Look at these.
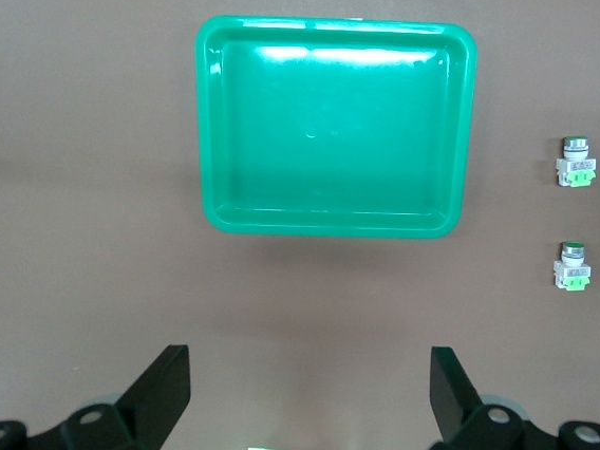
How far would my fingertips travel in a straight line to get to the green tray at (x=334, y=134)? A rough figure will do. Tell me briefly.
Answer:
Close to 39 cm.
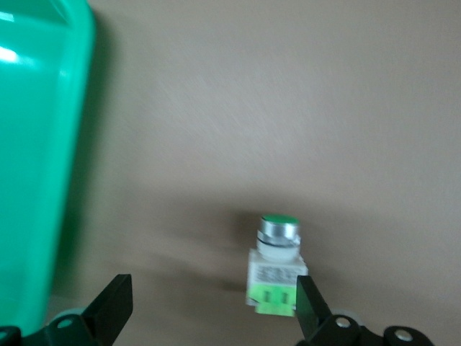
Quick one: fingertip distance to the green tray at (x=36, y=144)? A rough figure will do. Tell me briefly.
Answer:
Around 17 cm to the green tray at (x=36, y=144).
